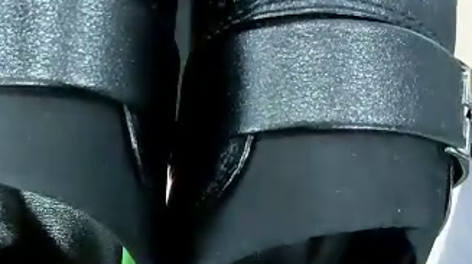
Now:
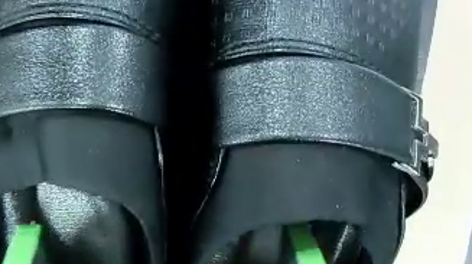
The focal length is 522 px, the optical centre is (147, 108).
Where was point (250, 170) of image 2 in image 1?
moved
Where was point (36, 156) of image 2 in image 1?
moved
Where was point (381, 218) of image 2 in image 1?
on the gripper
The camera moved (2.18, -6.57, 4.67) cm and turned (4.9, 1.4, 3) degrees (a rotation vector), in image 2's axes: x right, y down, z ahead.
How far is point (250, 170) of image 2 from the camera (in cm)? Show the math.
Match in image 1: it moved, so can't triangulate
Depth by eye ≈ 11.4 cm
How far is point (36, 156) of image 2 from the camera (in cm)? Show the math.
Match in image 1: it moved, so can't triangulate
Depth by eye ≈ 11.2 cm
